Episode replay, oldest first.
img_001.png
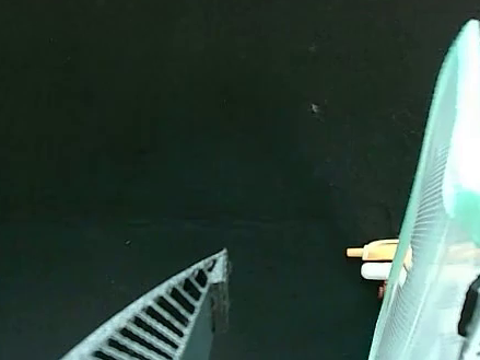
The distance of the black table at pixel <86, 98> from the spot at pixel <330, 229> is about 229 millimetres.
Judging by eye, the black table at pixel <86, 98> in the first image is 424 millimetres from the camera.
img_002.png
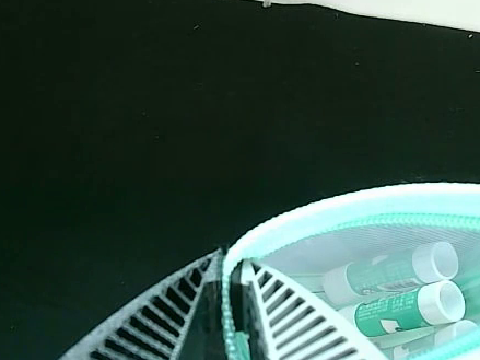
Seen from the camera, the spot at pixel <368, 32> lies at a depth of 390 millimetres.
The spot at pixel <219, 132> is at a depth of 367 millimetres.
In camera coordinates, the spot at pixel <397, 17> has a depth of 393 millimetres.
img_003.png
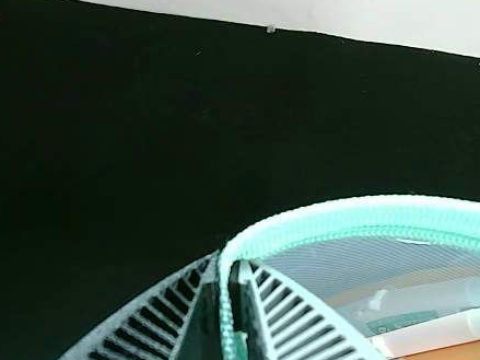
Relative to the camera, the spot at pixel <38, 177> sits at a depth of 341 millimetres.
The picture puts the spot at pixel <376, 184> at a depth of 325 millimetres.
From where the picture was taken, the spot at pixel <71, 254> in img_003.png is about 323 millimetres away.
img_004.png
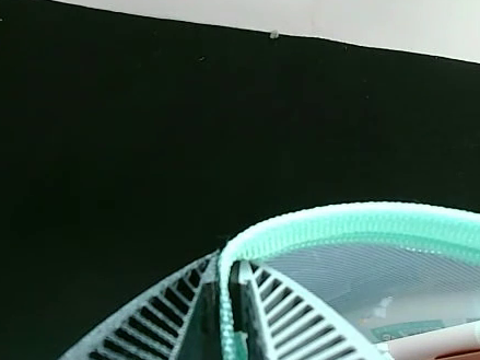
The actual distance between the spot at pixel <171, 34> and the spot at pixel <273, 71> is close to 82 millimetres.
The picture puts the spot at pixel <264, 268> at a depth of 127 millimetres.
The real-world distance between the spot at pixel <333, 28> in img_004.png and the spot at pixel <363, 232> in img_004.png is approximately 266 millimetres.
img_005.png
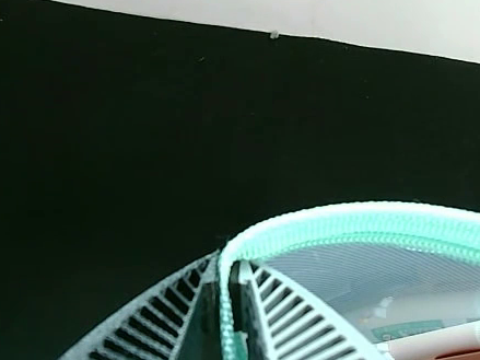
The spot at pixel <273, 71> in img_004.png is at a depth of 362 millimetres.
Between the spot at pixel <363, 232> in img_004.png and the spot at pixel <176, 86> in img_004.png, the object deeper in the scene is the spot at pixel <176, 86> in img_004.png.
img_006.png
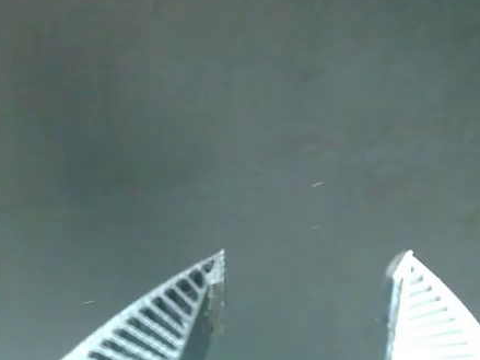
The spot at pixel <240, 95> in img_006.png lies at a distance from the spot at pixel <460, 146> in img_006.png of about 154 millimetres.
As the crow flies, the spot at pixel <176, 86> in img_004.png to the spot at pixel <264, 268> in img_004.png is 255 millimetres.
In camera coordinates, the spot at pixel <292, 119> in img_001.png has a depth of 393 millimetres.
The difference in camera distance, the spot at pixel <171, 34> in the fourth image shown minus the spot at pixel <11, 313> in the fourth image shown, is 61 millimetres.
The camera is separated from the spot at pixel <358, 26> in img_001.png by 419 millimetres.
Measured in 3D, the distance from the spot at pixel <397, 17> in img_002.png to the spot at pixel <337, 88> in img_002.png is 81 millimetres.
